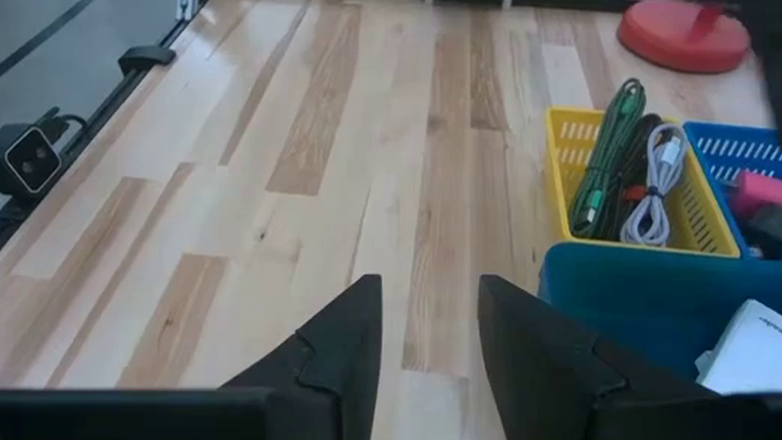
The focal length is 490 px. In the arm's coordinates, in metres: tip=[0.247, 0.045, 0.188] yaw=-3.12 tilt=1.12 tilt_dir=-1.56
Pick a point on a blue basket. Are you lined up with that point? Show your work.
Blue basket: at (733, 146)
Spot straight below the gripper: below the picture
Error right in the picture ≈ 0.291 m
Error up in the picture ≈ 0.262 m
Picture right, in the arm's axes = (cos(yaw), sin(yaw)) = (cos(-3.12), sin(-3.12)) = (-1.000, -0.022)
Picture up, in the arm's axes = (-sin(yaw), cos(yaw)) = (0.022, -1.000)
Move = error right × picture right + error up × picture up = 0.291 × (-1.000, -0.022) + 0.262 × (0.022, -1.000) = (-0.285, -0.268) m
Target = tip + move = (0.247, 0.045) + (-0.285, -0.268) = (-0.038, -0.223) m
Length of the move = √((-0.285)² + (-0.268)²) = 0.391 m
Lined up (within 0.02 m)? 0.391 ≥ 0.02, so no
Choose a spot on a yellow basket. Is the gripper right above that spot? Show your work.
Yellow basket: at (700, 227)
Spot straight below the gripper: below the picture
Error right in the picture ≈ 0.221 m
Error up in the picture ≈ 0.168 m
Picture right, in the arm's axes = (cos(yaw), sin(yaw)) = (cos(-3.12), sin(-3.12)) = (-1.000, -0.022)
Picture up, in the arm's axes = (-sin(yaw), cos(yaw)) = (0.022, -1.000)
Move = error right × picture right + error up × picture up = 0.221 × (-1.000, -0.022) + 0.168 × (0.022, -1.000) = (-0.217, -0.173) m
Target = tip + move = (0.247, 0.045) + (-0.217, -0.173) = (0.030, -0.128) m
Length of the move = √((-0.217)² + (-0.173)²) = 0.278 m
Lined up (within 0.02 m)? 0.278 ≥ 0.02, so no
